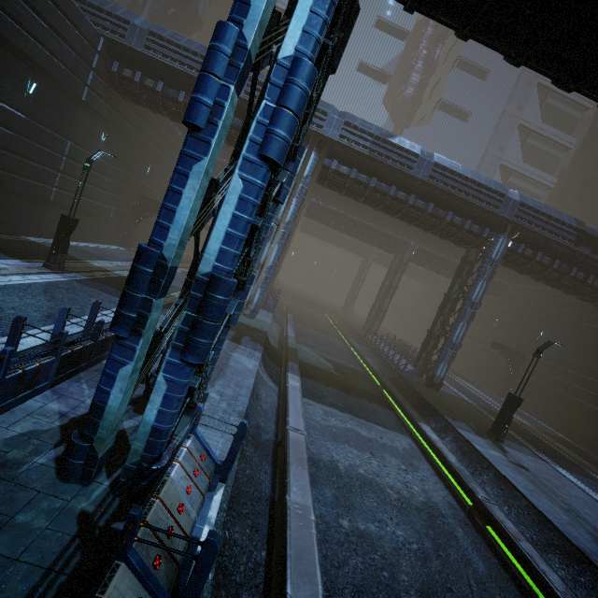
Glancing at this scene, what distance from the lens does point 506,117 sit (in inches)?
1684

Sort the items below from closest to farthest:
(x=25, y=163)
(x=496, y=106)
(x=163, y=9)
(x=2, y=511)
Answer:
(x=2, y=511), (x=25, y=163), (x=163, y=9), (x=496, y=106)

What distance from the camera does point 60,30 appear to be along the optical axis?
1423 cm

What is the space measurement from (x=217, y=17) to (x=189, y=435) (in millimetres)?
71672

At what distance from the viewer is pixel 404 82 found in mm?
71750

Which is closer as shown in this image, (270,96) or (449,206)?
(270,96)

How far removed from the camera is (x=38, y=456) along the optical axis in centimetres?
463

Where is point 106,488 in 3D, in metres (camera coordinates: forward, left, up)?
(4.57, 2.95, -2.89)

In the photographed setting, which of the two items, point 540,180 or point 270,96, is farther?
point 540,180

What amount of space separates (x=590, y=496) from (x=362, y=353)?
14816mm

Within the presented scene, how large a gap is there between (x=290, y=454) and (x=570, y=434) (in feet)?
88.8

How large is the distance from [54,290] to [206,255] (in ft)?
34.7

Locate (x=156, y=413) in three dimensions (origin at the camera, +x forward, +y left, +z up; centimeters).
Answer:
(434, 207, -166)

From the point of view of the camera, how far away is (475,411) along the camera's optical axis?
1944 cm

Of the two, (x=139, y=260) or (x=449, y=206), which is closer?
(x=139, y=260)

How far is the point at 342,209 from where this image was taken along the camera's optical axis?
33031mm

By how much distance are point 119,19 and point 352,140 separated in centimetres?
1468

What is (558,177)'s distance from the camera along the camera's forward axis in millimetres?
47062

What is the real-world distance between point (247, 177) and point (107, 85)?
2159 centimetres

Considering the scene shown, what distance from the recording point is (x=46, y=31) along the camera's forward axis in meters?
13.7

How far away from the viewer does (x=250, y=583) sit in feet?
16.4

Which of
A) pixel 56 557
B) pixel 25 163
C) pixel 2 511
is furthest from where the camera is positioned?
pixel 25 163

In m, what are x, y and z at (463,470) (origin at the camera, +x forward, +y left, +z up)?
(11.09, -6.11, -6.36)
